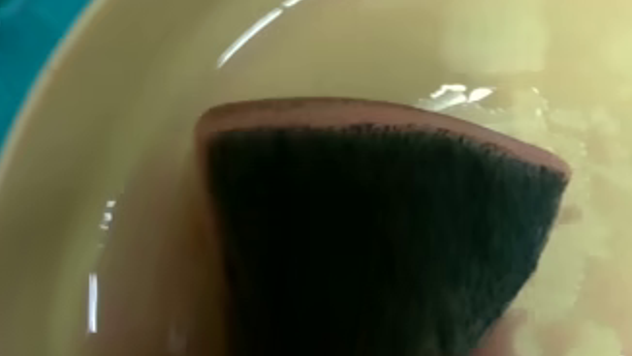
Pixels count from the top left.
> Work out which of the spot at [367, 62] and the spot at [415, 318] is closer to the camera.
The spot at [415, 318].
> distance camera the spot at [367, 59]
11.4 centimetres.
> In this picture, how far from the camera is the spot at [254, 204]?
9.7 centimetres.
> need distance the spot at [497, 55] to the spot at [254, 204]
5.1 centimetres.
> What's the distance from my viewpoint to the spot at [563, 302]?
10.9 centimetres.
> How far does the spot at [497, 55] lie from the point of view of this shot?
11.2 centimetres.
> the depth at the spot at [125, 289]?
11.4 centimetres.
